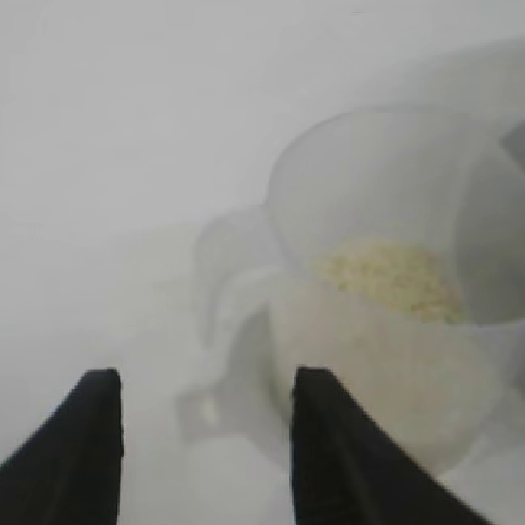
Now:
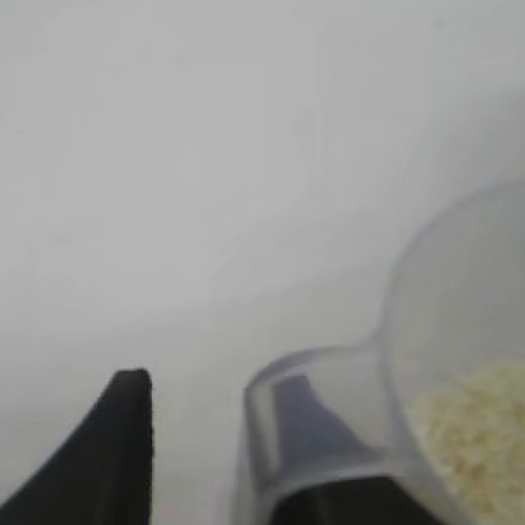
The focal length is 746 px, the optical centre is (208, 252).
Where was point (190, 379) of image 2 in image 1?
[159, 269]
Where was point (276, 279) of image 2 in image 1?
[222, 202]
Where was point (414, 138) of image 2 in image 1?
[328, 101]
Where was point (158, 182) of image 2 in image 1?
[132, 135]
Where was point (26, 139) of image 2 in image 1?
[27, 103]
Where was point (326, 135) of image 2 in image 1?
[261, 99]
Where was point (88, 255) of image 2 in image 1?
[81, 187]
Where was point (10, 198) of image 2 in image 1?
[18, 148]
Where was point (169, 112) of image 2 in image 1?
[139, 82]
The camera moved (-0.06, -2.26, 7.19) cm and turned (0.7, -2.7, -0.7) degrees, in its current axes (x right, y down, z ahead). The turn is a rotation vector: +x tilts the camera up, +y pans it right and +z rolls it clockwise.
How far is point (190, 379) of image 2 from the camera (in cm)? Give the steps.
Match in image 1: (159, 269)
Lens distortion: small
With the camera's turn undone = (159, 269) rotated by (-0.7, 2.7, 0.7) degrees = (194, 278)
Parallax in y = 278 − 379 = -101 px
Pixels from centre = 278 − 252 = 26 px
Depth = (focal length × move down − pixels from centre × move ahead) / parallax = (746 × (-2.26) − 26 × 7.19) / (-101) = (-1685.96 − 186.94) / (-101) = -1872.9 / (-101) = 18.5 cm
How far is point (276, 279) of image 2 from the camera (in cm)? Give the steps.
Match in image 1: (222, 202)
Lens distortion: small
With the camera's turn undone = (222, 202) rotated by (-0.7, 2.7, 0.7) degrees = (258, 211)
Parallax in y = 211 − 279 = -68 px
Pixels from centre = 211 − 252 = -41 px
Depth = (focal length × move down − pixels from centre × move ahead) / parallax = (746 × (-2.26) − (-41) × 7.19) / (-68) = (-1685.96 − (-294.79)) / (-68) = -1391.17 / (-68) = 20.5 cm
